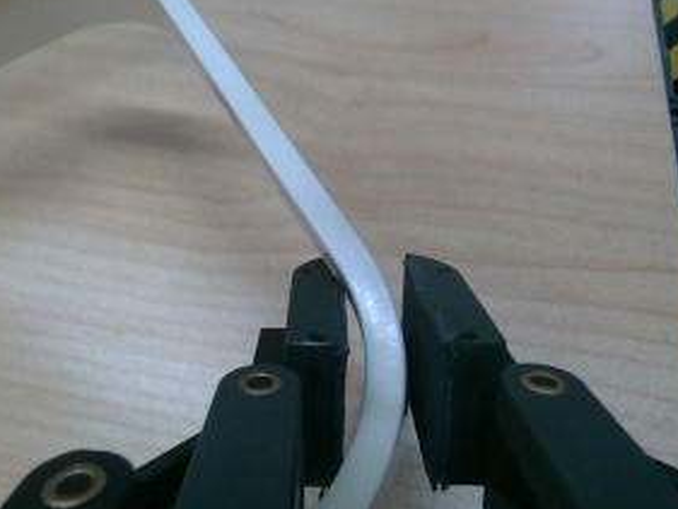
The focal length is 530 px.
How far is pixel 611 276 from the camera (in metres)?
0.150

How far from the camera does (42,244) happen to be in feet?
0.534

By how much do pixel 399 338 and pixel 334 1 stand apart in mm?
183

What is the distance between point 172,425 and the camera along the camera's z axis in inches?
5.19

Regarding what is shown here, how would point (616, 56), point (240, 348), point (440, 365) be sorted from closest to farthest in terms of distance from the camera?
point (440, 365) < point (240, 348) < point (616, 56)

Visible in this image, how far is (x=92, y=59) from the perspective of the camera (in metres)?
0.210

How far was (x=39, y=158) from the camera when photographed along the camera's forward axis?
7.16 inches

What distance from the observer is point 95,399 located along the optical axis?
13.6 cm

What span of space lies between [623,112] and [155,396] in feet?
0.580

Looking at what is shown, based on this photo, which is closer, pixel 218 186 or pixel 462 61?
pixel 218 186

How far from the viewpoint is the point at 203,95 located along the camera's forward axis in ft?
0.642

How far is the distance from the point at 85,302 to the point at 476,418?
12.1 centimetres

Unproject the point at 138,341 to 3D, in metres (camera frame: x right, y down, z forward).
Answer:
(-0.056, 0.024, 0.144)

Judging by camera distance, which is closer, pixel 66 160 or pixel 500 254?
pixel 500 254

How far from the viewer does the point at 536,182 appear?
0.169m

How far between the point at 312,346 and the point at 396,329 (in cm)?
1.9

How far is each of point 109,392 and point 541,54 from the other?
0.189 meters

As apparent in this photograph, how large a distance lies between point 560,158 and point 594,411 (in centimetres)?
12.7

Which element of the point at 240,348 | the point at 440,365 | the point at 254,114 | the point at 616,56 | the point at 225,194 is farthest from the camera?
the point at 616,56

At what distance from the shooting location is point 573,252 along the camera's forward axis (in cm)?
15.5

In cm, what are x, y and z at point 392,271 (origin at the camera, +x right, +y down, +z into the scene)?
(1.5, 0.5, 15.4)

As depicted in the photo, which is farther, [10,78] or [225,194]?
[10,78]

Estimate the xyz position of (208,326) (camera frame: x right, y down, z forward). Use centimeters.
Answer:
(-3.7, 2.0, 14.6)
